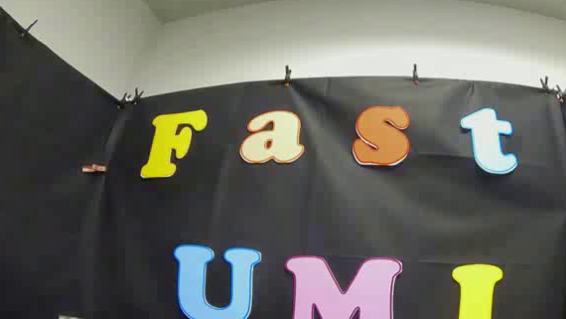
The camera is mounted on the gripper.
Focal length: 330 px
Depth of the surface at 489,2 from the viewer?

156.1 cm.

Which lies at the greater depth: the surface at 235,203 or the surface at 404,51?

The surface at 404,51.

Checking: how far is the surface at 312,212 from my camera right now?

100.5 cm.

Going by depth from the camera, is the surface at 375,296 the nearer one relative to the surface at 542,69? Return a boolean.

True

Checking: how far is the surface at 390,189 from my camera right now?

96.2 cm.

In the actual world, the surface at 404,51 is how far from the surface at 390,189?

94.2 cm.

